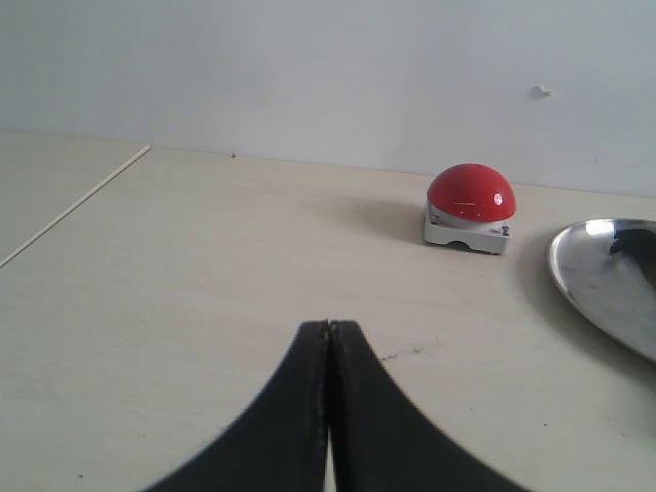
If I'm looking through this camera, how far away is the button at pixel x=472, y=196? 507 millimeters
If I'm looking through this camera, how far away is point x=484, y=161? 724 millimeters
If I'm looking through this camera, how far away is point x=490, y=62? 652 millimeters
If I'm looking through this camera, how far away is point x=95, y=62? 733 millimeters
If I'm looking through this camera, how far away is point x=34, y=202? 619 millimeters
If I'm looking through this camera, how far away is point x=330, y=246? 536 millimeters
